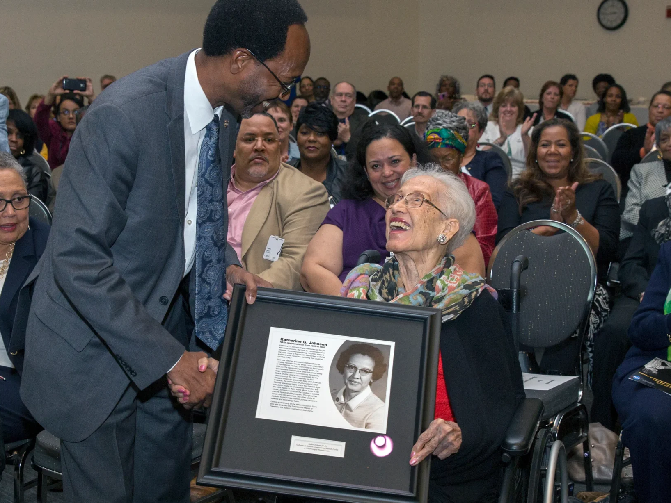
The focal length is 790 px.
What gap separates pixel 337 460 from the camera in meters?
1.71

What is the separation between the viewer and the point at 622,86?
38.9ft

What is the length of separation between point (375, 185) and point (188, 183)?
159cm

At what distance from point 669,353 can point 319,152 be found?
7.67ft

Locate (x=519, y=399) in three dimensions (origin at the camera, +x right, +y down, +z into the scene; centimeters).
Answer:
(51, 41, 218)

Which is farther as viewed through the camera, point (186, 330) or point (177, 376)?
point (186, 330)

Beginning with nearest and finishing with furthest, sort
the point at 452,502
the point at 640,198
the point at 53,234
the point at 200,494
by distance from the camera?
the point at 53,234
the point at 452,502
the point at 200,494
the point at 640,198

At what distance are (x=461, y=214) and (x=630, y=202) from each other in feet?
8.76

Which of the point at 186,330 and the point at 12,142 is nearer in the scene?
the point at 186,330

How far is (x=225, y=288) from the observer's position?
1.95m

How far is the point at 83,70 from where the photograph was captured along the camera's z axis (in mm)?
11171

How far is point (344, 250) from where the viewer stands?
3215 mm

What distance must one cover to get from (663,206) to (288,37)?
267 centimetres

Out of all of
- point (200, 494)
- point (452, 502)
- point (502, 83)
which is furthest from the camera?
point (502, 83)

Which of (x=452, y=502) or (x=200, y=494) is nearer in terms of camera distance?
(x=452, y=502)

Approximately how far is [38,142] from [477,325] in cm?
548

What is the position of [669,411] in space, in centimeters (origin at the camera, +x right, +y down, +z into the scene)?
(111, 53, 260)

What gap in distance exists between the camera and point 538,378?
9.13 ft

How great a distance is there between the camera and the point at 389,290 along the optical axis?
2273mm

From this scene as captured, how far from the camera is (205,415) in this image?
2.89 metres

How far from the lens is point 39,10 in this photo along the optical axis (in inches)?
424

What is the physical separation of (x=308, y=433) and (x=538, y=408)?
2.33ft

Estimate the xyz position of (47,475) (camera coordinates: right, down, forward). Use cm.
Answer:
(-93, 72, 257)
